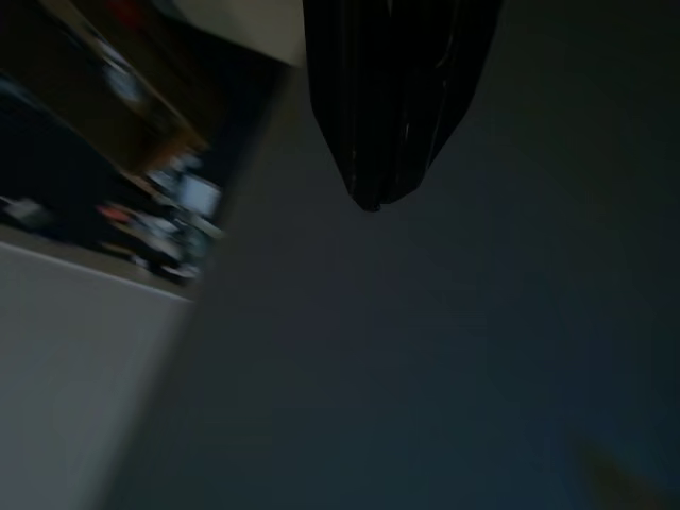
Relative to the camera, pixel (171, 40) sits at a depth of 87.3 centimeters.
From pixel (409, 189) to pixel (53, 48) it is 108.6 centimeters.
The Euclidean distance from pixel (160, 31) to pixel (172, 106) measures 15.3 centimeters.
Comparing pixel (53, 48) with pixel (409, 189), the object at greater depth is pixel (53, 48).
The actual distance between pixel (194, 113) and pixel (171, 40) is close to 14.9 centimeters.
The camera is separated from pixel (160, 31) by 85.7 centimeters.
From the viewpoint of this photo, pixel (400, 174) is 8.4 centimeters away.
From where the picture was taken, pixel (194, 113) is about 91.6 centimeters away.
